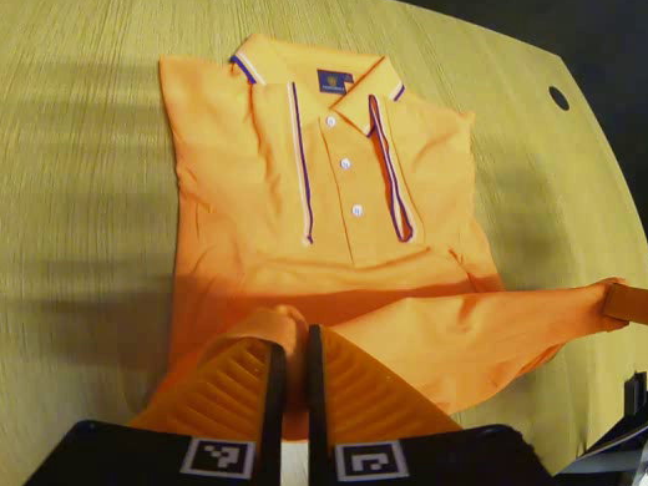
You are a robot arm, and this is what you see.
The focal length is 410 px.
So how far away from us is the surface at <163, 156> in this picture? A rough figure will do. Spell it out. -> two hundred ninety-eight millimetres
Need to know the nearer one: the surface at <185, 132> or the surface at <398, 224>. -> the surface at <185, 132>
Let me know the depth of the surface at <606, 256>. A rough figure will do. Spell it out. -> five hundred nineteen millimetres
